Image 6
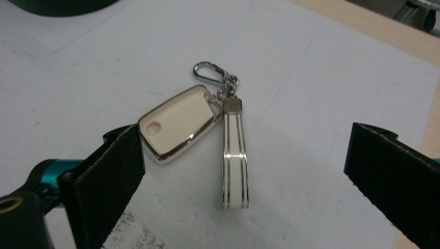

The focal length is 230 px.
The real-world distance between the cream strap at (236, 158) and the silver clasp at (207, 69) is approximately 96 millimeters.
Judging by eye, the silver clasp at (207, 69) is 217 millimeters from the camera.
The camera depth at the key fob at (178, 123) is 177 millimeters.
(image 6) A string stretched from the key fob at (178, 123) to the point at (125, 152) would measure 98 millimeters.
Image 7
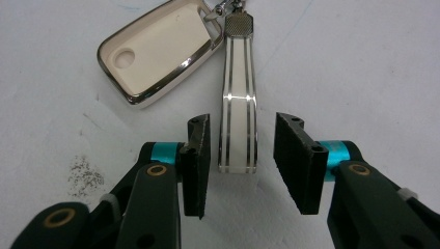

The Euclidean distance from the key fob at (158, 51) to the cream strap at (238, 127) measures 61 millimeters.
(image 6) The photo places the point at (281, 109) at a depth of 199 millimeters.
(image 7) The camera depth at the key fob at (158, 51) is 122 millimeters.
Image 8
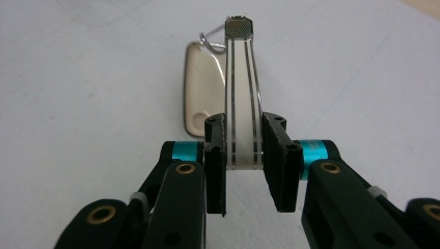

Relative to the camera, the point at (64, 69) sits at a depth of 195 millimeters.
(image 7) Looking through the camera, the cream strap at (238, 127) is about 105 millimeters away.
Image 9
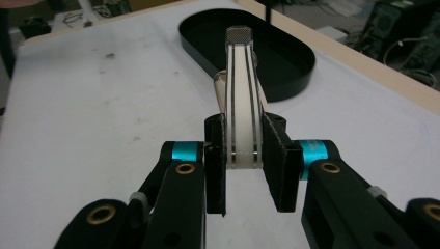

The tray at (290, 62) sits 377 millimeters from the camera.
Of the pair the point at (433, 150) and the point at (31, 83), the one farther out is the point at (31, 83).
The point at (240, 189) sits 229 millimeters from the camera.
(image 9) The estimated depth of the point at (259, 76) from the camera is 358 millimeters.
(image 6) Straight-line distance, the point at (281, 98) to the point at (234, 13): 124 millimeters.
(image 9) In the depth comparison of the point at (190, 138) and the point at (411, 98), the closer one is the point at (190, 138).
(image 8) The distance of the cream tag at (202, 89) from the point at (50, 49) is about 150 millimeters.
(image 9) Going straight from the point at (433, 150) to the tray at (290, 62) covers 220 millimeters.
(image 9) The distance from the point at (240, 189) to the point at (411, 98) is 301 millimeters.
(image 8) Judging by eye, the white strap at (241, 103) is 90 millimeters from the camera.
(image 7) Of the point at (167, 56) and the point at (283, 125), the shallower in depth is the point at (283, 125).
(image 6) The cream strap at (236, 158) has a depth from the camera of 165 millimeters.
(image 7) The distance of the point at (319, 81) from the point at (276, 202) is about 71 millimeters.
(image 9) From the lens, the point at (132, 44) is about 465 millimeters away.
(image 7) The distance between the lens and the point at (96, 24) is 137 millimeters.
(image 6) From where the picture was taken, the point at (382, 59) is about 233 millimeters away.
